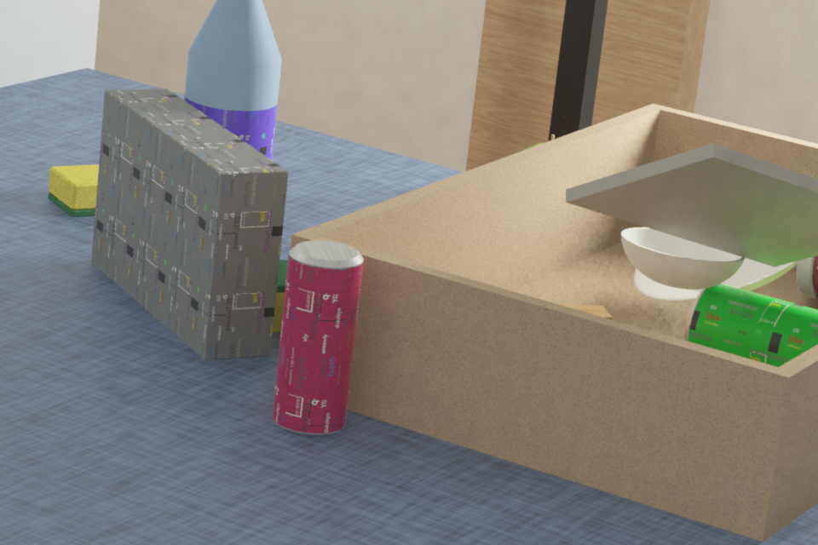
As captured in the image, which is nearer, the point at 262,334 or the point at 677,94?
the point at 262,334

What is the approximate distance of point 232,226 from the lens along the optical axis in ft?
7.077

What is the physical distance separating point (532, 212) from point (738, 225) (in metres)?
0.272

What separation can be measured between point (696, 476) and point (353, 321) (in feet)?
0.877

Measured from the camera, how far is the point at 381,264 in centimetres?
207.5

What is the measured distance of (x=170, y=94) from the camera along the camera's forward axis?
2.343 m

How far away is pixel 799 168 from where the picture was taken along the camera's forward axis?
2533mm

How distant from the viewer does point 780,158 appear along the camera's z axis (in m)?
2.541

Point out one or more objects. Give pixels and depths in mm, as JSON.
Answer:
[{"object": "can", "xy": [317, 338], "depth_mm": 2028}, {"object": "box", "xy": [189, 222], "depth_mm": 2196}]

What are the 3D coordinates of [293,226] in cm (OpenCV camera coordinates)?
(-10.2, -4.0, 253.7)

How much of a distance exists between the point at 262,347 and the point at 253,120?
21.4 cm

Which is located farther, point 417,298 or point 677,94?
point 677,94

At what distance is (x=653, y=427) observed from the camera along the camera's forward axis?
198.7cm

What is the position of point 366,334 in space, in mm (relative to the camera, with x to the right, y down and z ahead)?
(-31, 45, 2095)

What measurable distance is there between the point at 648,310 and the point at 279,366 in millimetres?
463

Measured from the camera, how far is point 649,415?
198.7 cm

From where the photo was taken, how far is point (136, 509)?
6.225 feet

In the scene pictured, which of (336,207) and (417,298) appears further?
(336,207)
